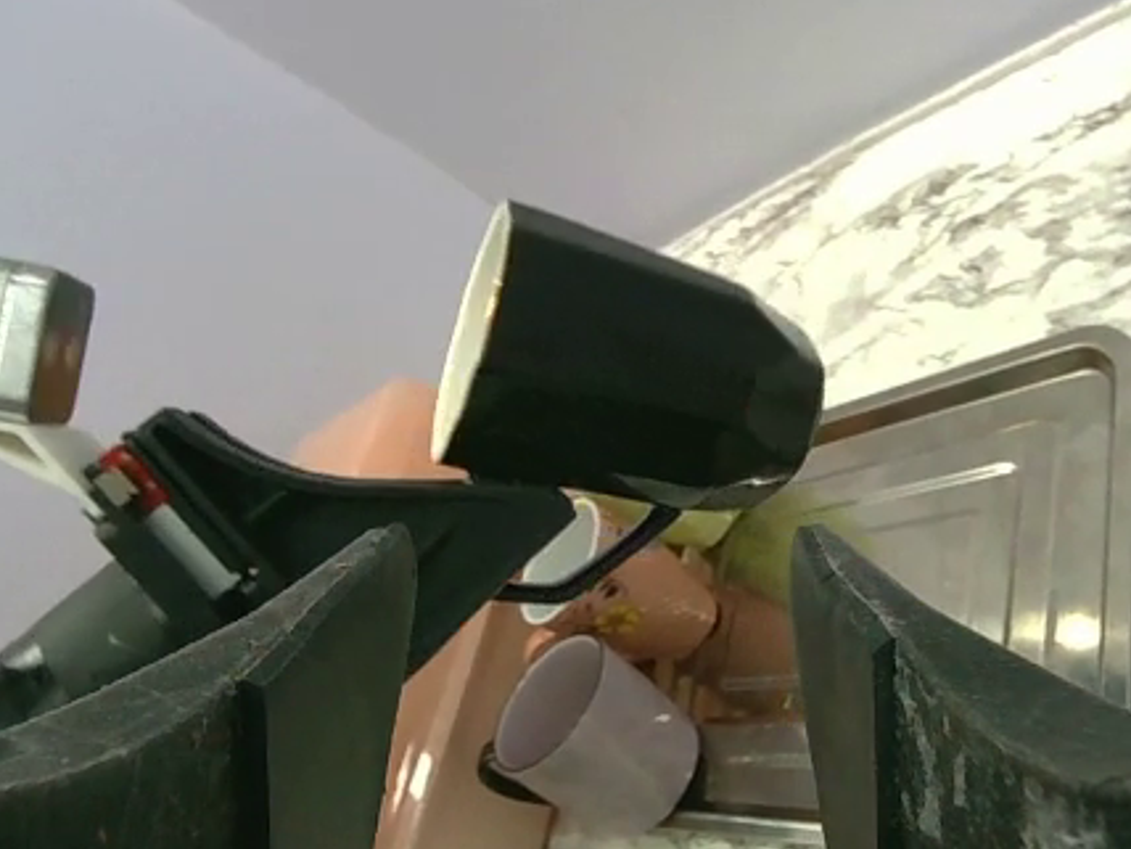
[request] Which of the image's two halves, right or left, should you print if you want the part of the shiny metal tray at (984,477) out of the print?
[reply] left
[request] To move the shiny metal tray at (984,477) toward the middle of the image, do I slide it left or right?
[reply] left
